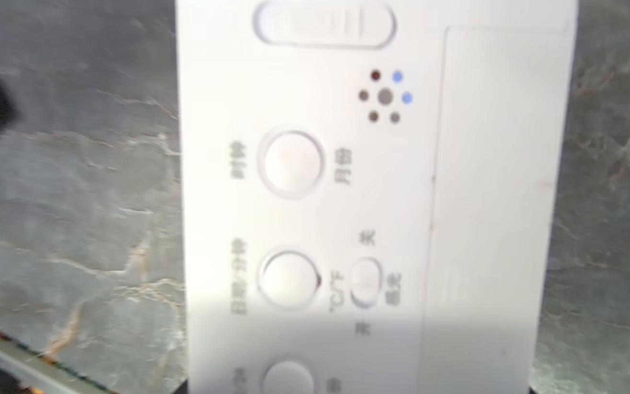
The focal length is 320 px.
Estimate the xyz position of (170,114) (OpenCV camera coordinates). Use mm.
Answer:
(-78, -43, 189)

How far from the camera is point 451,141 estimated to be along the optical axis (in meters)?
0.061

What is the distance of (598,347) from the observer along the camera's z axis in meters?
0.126

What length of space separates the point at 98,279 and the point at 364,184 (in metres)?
0.206

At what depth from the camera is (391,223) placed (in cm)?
6.5

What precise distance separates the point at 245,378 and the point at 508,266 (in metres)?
0.061

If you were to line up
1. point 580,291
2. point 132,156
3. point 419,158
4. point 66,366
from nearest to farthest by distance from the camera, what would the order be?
1. point 419,158
2. point 580,291
3. point 132,156
4. point 66,366

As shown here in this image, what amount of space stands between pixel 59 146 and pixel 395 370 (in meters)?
0.234

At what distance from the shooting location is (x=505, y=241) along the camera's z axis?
6.2 centimetres

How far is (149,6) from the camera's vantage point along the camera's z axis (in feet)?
0.627

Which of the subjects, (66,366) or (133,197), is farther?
(66,366)

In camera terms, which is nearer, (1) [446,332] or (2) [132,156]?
(1) [446,332]

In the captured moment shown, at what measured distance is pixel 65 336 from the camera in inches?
8.61

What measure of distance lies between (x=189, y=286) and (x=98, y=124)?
0.176 m

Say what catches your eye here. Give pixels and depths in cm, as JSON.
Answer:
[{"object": "alarm", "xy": [357, 216], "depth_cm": 6.5}]

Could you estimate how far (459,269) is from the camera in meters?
0.064

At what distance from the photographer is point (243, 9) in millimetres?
63

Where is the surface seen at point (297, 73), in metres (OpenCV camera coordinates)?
(-0.003, -0.022, 0.063)
